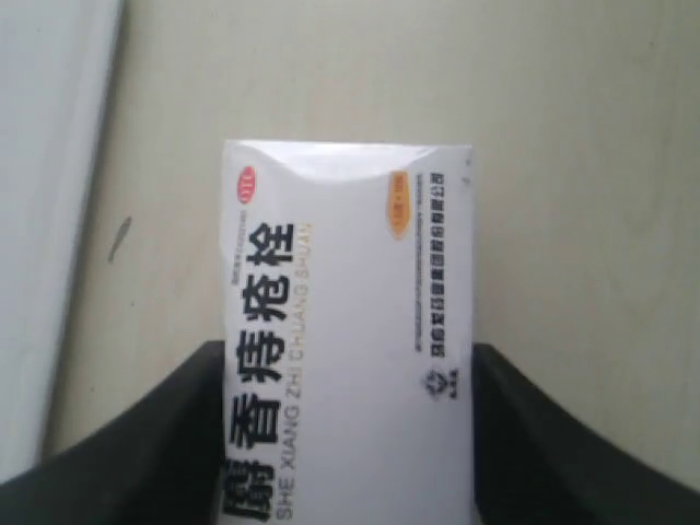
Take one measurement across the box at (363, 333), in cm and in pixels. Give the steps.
True span ≈ 4.7 cm
Opposite edges: (226, 333), (470, 333)
Span in the image = 470 - 226 = 244 px
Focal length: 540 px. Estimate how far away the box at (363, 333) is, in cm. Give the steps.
Distance from the camera = focal length · true span / span in the image = 540 · 4.7 / 244 = 10.4 cm
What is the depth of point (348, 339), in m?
0.102
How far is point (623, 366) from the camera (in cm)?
14.0
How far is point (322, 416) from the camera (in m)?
0.099
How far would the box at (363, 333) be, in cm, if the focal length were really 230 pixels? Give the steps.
Distance from the camera = focal length · true span / span in the image = 230 · 4.7 / 244 = 4.4 cm
